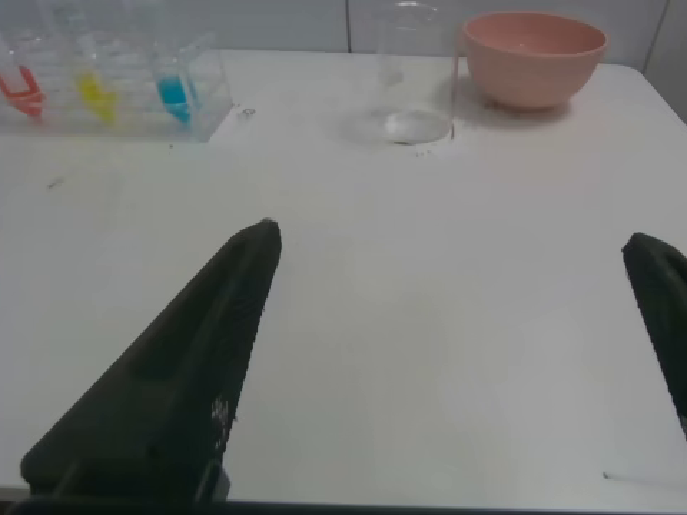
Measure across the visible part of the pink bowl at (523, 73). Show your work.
Physical size: about 12.7 cm
Edge pixels: (467, 61), (598, 61)
Size in the image = 598 - 467 = 131 px
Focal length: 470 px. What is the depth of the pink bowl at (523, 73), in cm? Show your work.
Depth = focal length * physical size / size in the image = 470 * 12.7 / 131 = 45.6 cm
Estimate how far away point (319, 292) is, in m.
0.299
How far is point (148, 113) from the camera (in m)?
0.440
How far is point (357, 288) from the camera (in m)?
0.302
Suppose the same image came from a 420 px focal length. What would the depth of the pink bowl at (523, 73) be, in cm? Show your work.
Depth = focal length * physical size / size in the image = 420 * 12.7 / 131 = 40.7 cm
